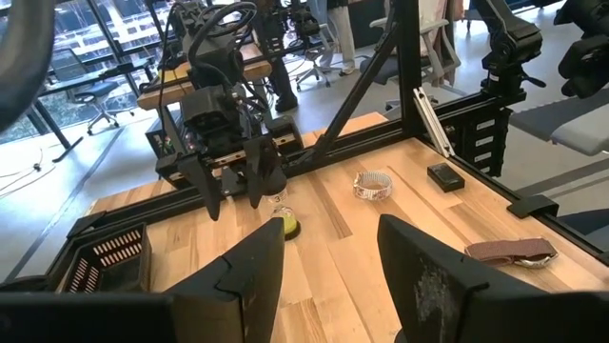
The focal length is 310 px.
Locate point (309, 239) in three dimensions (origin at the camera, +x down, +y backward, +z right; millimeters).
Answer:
(101, -480, 5)

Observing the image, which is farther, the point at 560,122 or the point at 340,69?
the point at 340,69

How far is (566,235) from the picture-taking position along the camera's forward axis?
1.250 feet

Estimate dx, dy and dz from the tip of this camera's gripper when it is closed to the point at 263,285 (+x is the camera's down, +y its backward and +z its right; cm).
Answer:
(0.7, 3.7, -2.0)

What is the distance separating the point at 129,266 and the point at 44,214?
288.4 cm

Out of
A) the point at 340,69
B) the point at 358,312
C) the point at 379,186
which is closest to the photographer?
the point at 358,312

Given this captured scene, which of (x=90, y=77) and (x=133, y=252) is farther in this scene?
(x=90, y=77)

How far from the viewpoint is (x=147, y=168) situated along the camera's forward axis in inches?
115.91

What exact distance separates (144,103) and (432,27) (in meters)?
1.83

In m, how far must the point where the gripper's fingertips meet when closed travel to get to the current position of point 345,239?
0.36

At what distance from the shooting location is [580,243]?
0.37 metres

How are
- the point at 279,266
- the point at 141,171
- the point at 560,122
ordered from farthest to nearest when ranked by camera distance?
the point at 141,171, the point at 560,122, the point at 279,266

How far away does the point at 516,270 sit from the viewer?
1.174 ft

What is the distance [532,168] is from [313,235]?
178.8cm

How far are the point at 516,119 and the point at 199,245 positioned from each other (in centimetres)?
239.8

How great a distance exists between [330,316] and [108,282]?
0.38 m

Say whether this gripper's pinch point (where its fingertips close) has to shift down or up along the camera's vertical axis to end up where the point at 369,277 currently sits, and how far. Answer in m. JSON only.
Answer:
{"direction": "down", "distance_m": 0.114}

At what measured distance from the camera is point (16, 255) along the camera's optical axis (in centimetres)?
217.5

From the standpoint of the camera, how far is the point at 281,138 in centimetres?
38.0

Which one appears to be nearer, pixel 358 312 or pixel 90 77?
pixel 358 312

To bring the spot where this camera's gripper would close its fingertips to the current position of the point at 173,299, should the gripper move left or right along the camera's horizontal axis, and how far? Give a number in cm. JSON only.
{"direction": "left", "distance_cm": 2.5}

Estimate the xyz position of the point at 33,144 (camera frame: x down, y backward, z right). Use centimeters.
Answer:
(-40.9, -414.0, -370.2)

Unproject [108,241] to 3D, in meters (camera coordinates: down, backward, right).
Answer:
(0.115, -0.523, -0.339)

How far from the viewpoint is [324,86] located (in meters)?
3.64

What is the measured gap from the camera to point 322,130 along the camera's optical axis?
0.80m

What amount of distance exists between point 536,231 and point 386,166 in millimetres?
265

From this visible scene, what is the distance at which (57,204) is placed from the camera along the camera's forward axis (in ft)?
8.95
